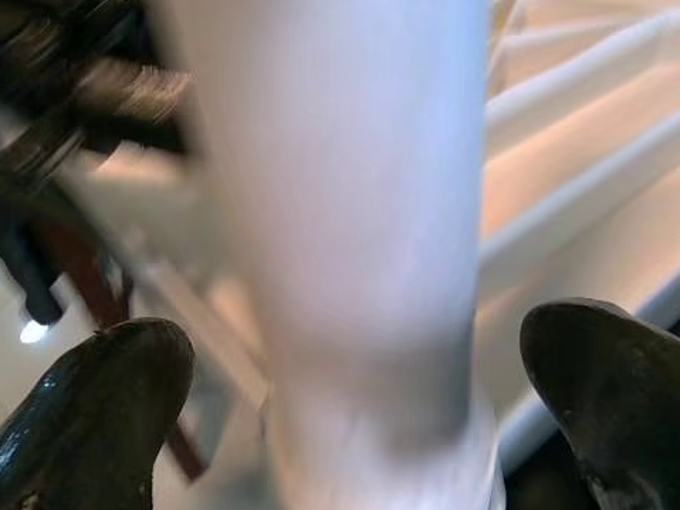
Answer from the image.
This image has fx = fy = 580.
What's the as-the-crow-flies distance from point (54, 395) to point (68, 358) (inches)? About 0.5 inches apart.
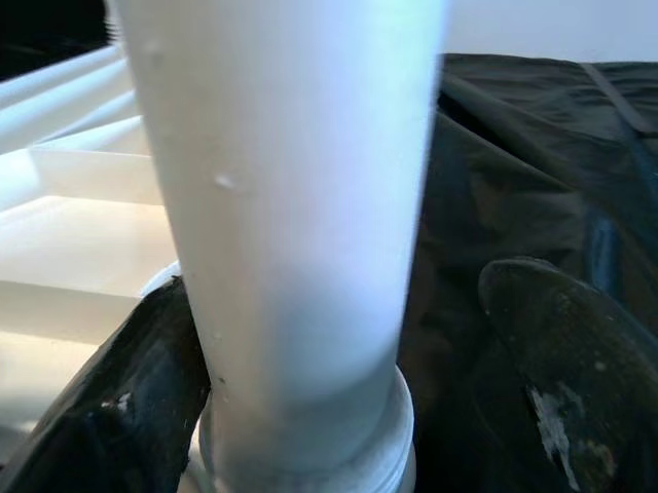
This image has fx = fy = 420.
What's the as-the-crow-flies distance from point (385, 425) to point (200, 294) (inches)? About 1.8 inches apart.
